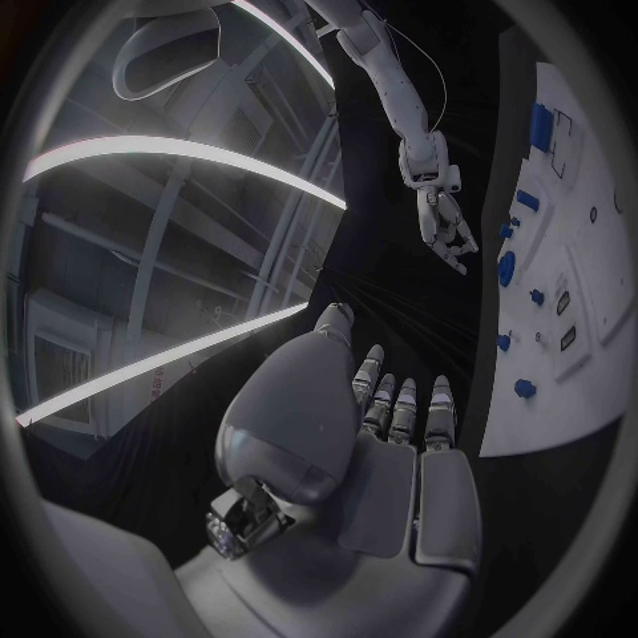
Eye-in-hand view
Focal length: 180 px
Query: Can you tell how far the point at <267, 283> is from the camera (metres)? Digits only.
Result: 2.52
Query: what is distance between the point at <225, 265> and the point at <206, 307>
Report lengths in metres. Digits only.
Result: 0.53
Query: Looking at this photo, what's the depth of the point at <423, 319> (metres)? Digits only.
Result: 1.04
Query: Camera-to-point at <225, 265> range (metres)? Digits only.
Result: 2.15
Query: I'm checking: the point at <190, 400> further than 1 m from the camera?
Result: no
